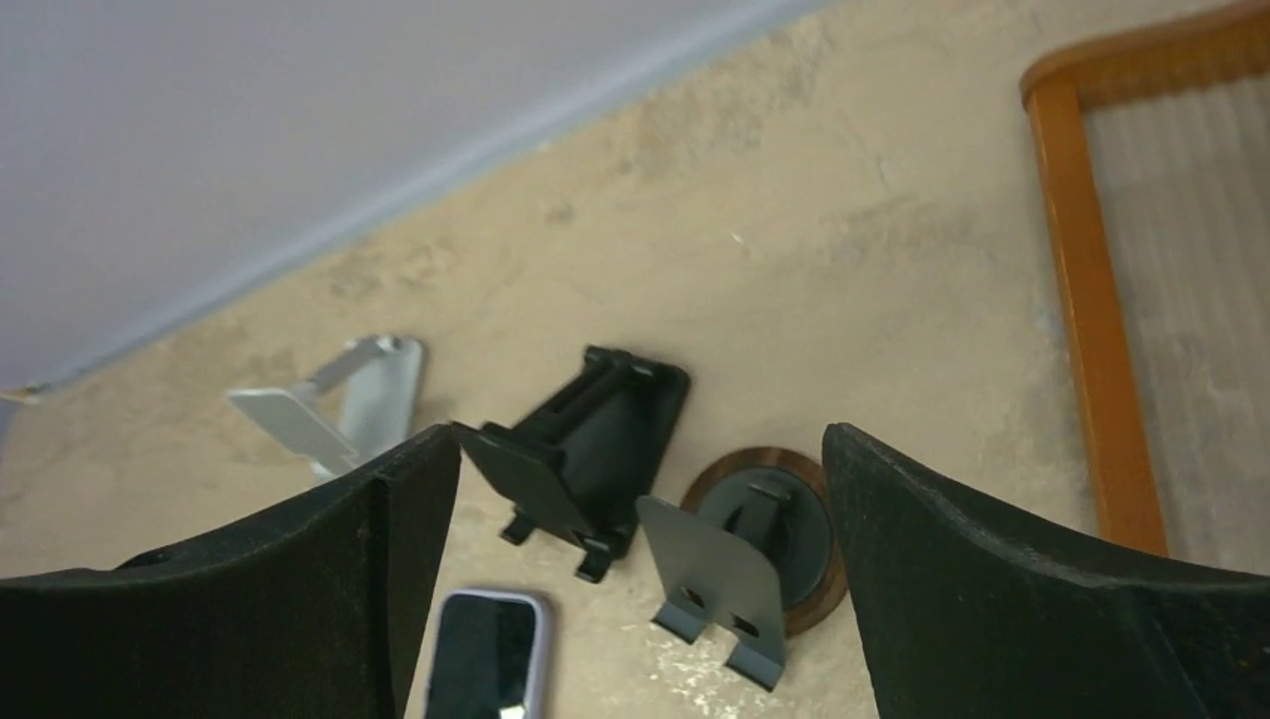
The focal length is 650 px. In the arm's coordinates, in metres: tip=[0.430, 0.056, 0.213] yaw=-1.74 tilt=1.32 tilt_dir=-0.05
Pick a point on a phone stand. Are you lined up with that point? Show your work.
Phone stand: at (748, 557)
Where the gripper would land, going straight down: (823, 543)
Gap right in the picture: about -0.013 m
Gap up in the picture: about -0.014 m
Picture right, in the arm's axes = (cos(yaw), sin(yaw)) = (cos(-1.74), sin(-1.74)) = (-0.168, -0.986)
Picture up, in the arm's axes = (-sin(yaw), cos(yaw)) = (0.986, -0.168)
Move = gap right * picture right + gap up * picture up = -0.013 * (-0.168, -0.986) + (-0.014) * (0.986, -0.168) = (-0.012, 0.015) m
Target = tip + move = (0.430, 0.056) + (-0.012, 0.015) = (0.418, 0.071) m
Distance to move = sqrt((-0.012)^2 + 0.015^2) = 0.019 m
Lined up (within 0.02 m)? 0.019 < 0.02, so yes
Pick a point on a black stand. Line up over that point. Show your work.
Black stand: at (557, 472)
Where the gripper would land, going straight down: (823, 543)
Gap right in the picture: about -0.095 m
Gap up in the picture: about 0.026 m
Picture right, in the arm's axes = (cos(yaw), sin(yaw)) = (cos(-1.74), sin(-1.74)) = (-0.168, -0.986)
Picture up, in the arm's axes = (-sin(yaw), cos(yaw)) = (0.986, -0.168)
Move = gap right * picture right + gap up * picture up = -0.095 * (-0.168, -0.986) + 0.026 * (0.986, -0.168) = (0.042, 0.089) m
Target = tip + move = (0.430, 0.056) + (0.042, 0.089) = (0.472, 0.145) m
Distance to move = sqrt(0.042^2 + 0.089^2) = 0.098 m
Lined up already (within 0.02 m)? 0.098 >= 0.02, so no
